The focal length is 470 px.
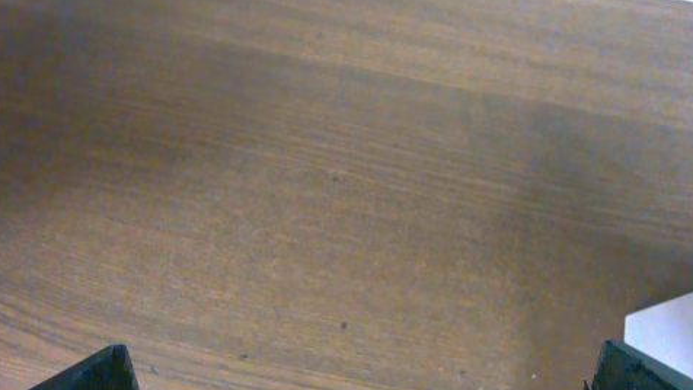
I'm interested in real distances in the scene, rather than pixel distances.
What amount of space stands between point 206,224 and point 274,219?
50 mm

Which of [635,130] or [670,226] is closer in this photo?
[670,226]

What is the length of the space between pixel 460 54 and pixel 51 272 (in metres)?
0.362

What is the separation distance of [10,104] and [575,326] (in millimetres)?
472

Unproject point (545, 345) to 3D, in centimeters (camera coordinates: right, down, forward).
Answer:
(13.1, 10.0, 30.3)

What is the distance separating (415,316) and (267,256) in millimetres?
111

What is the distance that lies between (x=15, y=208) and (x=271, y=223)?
19.2cm

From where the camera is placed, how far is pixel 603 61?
0.403 metres

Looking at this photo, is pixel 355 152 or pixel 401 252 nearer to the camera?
pixel 401 252

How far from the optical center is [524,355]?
0.988 feet

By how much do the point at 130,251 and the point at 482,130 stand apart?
0.281 metres

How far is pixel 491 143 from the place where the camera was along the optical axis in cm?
37.1

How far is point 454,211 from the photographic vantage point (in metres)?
0.346

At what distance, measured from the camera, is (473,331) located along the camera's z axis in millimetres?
309

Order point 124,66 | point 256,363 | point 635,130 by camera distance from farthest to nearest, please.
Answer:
1. point 124,66
2. point 635,130
3. point 256,363

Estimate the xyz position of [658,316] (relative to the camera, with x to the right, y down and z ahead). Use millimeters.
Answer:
(187, 73, 270)

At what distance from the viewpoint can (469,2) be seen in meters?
0.438

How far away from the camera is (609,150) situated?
365mm

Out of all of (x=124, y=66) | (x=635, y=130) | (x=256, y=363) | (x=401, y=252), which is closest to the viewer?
(x=256, y=363)

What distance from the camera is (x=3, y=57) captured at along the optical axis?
42.7 cm

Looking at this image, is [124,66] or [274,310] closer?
[274,310]

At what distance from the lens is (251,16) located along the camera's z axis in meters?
0.438

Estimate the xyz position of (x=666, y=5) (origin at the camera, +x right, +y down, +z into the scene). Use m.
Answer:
(0.301, -0.179, 0.429)
